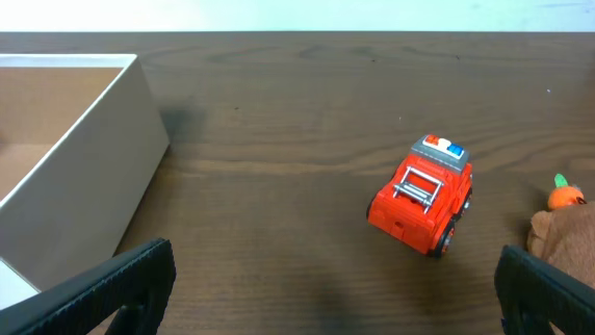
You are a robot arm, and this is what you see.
If I rotate the picture 90 degrees clockwise, is the gripper below or above the red toy truck?
Answer:
above
In standard image coordinates, is the x value of the red toy truck greater than half the image width?
Answer:
yes
